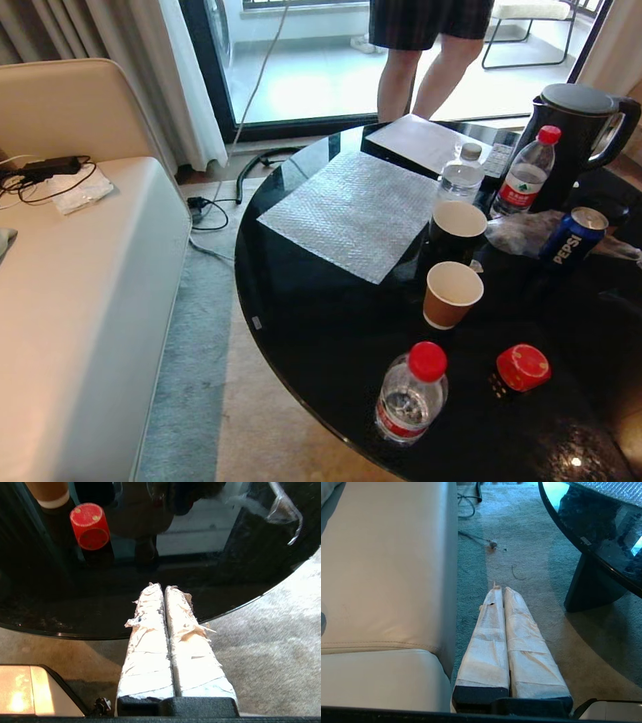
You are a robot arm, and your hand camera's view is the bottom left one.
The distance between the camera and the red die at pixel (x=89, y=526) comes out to 0.29 m.
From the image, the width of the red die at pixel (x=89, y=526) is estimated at 0.05 m.
